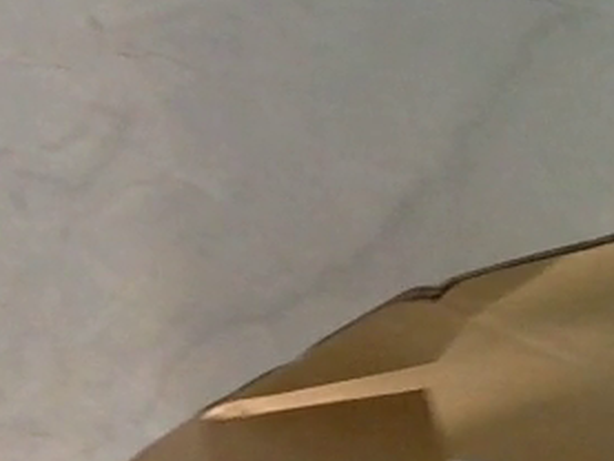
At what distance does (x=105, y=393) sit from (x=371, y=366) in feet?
1.161

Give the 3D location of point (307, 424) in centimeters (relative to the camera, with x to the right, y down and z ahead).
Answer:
(0.0, 3.3, 14.8)

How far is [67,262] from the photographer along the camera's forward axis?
47.2cm

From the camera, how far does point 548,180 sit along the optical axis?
33.6cm

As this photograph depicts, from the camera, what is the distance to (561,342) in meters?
0.146

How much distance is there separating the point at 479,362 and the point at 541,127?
20.2 centimetres

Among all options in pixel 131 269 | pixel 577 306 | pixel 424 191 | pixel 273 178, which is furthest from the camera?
pixel 131 269

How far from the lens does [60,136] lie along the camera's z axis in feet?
1.521

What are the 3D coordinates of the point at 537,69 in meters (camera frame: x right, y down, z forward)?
(0.080, -0.056, 0.334)

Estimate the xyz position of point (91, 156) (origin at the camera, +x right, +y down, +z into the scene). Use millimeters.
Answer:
(-113, -39, 453)

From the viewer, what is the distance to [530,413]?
17.5 centimetres

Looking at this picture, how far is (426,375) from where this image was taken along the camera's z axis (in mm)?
151

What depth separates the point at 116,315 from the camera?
457mm

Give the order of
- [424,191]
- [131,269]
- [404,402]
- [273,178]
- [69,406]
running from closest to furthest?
[404,402] < [424,191] < [273,178] < [131,269] < [69,406]

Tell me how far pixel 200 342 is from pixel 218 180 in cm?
8.1

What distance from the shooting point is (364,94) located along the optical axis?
1.213 feet

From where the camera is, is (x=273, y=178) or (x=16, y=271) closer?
(x=273, y=178)

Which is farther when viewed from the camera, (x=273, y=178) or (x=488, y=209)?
(x=273, y=178)

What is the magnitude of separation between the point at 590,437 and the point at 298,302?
21.2 cm

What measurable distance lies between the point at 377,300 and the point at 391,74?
0.301 ft

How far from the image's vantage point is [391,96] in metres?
0.364

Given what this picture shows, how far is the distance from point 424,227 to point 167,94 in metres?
0.143
